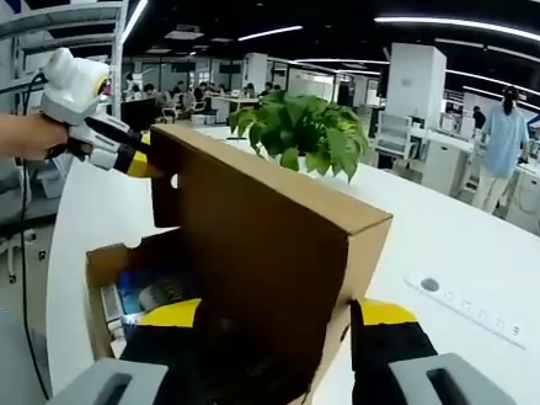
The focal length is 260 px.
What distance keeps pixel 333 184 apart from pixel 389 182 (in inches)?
9.51

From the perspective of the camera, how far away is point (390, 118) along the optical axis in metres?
2.919

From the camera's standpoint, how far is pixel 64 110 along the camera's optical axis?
0.198m

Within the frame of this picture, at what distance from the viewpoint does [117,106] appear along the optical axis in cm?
176.9

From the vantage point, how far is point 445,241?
538 mm

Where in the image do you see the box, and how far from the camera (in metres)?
(103,267), 0.313 metres

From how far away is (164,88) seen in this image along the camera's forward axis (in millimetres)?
5484

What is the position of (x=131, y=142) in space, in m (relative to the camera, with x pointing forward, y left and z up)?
(0.303, 0.185, 0.078)

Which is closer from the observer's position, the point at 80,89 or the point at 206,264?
the point at 80,89

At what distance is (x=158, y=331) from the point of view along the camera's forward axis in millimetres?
80

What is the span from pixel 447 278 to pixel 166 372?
0.532 meters

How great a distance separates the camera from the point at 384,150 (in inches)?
120.34

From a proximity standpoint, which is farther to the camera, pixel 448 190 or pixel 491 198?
pixel 448 190

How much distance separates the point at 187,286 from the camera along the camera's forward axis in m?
0.346

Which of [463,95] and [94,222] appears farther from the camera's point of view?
[463,95]

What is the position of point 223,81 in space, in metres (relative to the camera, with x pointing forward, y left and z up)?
(5.786, 1.159, 2.930)

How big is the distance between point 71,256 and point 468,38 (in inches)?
224.60

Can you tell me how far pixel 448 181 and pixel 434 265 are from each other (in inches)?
104.39
